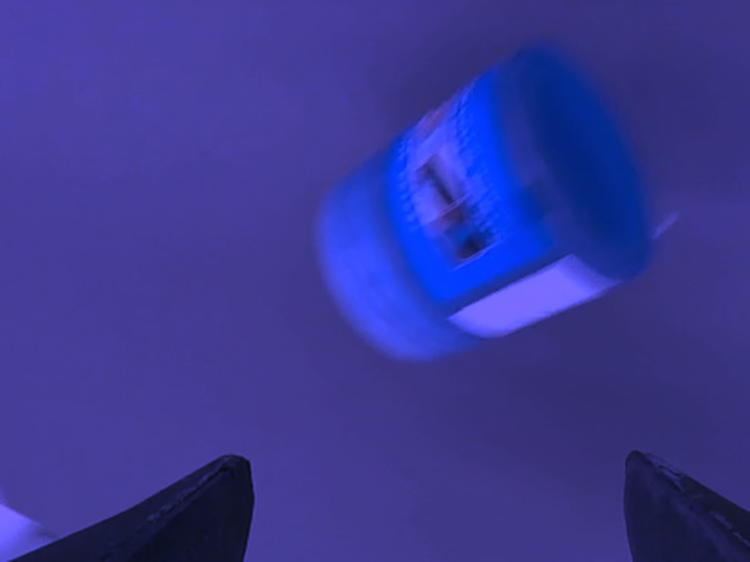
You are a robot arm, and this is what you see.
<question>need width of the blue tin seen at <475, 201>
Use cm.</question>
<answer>5.9 cm.</answer>
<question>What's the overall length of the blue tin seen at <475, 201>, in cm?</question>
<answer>8.9 cm.</answer>
